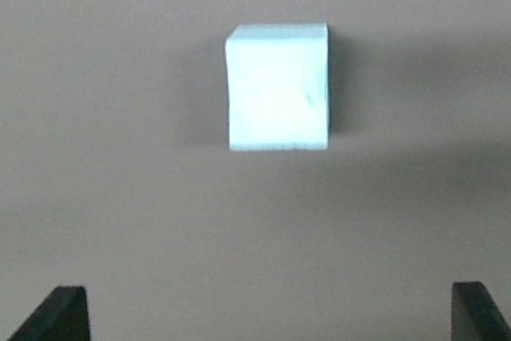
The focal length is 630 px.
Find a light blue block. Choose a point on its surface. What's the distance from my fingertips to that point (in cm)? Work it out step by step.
Where the fingertips would meet: pixel (272, 324), depth: about 16.4 cm
Light blue block: pixel (277, 61), depth: about 35.0 cm
Forward = object depth - fingertip depth = 35.0 - 16.4 = 18.6 cm
Right of the fingertips: about -0.9 cm
Down from the fingertips: about -7.7 cm
Total distance = sqrt(forward^2 + right^2 + down^2) = sqrt(18.6^2 + (-0.9)^2 + (-7.7)^2) = 20.2 cm
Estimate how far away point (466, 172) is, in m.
0.425
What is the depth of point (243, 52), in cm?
34.9
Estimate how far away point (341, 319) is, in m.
0.451
